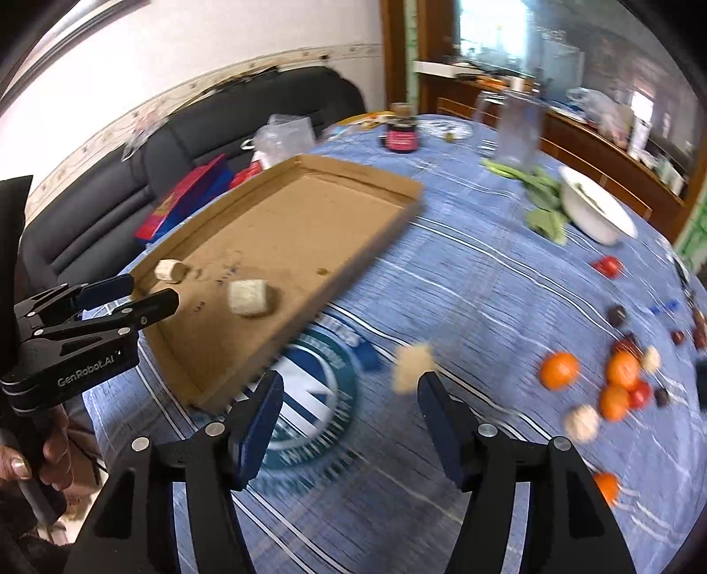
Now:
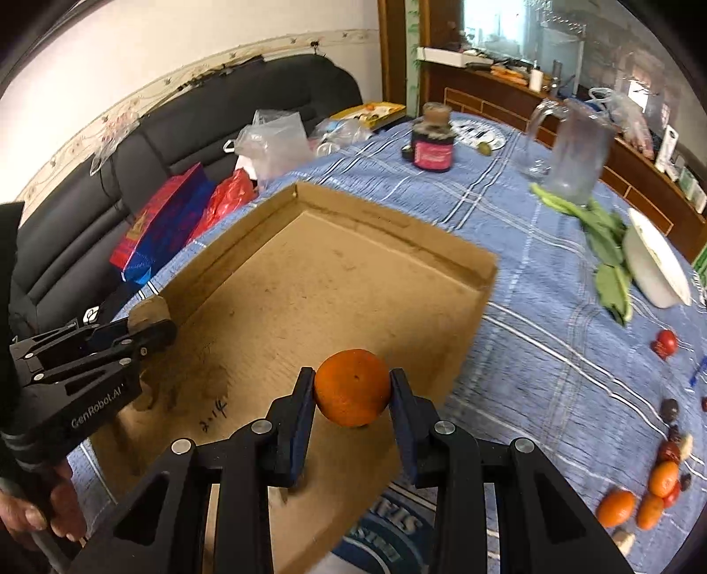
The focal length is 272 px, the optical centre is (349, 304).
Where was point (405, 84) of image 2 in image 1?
[405, 95]
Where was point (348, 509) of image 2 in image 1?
[308, 321]
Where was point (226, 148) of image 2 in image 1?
[244, 146]
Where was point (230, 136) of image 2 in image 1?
[248, 136]
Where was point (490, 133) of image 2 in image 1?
[458, 127]
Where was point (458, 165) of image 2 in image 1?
[424, 149]
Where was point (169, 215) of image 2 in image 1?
[195, 194]
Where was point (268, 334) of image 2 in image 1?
[273, 233]
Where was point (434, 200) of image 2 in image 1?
[397, 167]
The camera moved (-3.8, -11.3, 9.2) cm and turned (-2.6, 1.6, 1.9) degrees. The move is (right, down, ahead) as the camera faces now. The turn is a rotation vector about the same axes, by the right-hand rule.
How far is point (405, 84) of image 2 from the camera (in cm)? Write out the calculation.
Match in image 1: (405, 95)
Lens distortion: too large to triangulate
Depth by eye: about 102.9 cm
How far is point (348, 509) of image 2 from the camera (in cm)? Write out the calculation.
Match in image 1: (308, 321)
Lens distortion: too large to triangulate
Depth by eye: about 12.3 cm
